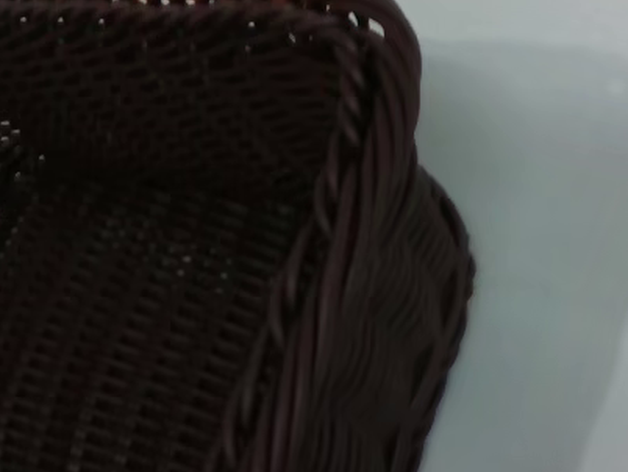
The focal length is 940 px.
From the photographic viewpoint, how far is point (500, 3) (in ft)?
1.192

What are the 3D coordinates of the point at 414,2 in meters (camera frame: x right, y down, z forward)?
(0.040, -0.093, 0.382)

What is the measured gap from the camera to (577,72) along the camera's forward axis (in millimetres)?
338

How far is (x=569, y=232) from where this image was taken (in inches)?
12.52

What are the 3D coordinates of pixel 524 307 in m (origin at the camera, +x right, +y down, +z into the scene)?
(0.071, 0.024, 0.316)

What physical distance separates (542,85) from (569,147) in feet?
0.094

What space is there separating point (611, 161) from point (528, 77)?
0.161 ft

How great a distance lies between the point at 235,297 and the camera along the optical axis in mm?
356

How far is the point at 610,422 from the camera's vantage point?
0.945 ft

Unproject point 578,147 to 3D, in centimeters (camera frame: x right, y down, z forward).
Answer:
(9.3, -3.1, 32.8)

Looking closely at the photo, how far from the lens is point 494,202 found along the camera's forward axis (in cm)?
33.6

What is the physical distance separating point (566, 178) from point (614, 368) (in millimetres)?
70

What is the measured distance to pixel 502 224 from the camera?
33.1cm

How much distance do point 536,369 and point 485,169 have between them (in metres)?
0.078

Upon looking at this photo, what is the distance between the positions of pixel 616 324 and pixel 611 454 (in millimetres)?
42

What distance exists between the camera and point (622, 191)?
0.314 metres

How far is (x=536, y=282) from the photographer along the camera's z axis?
0.317 meters

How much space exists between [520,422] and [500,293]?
0.046 metres
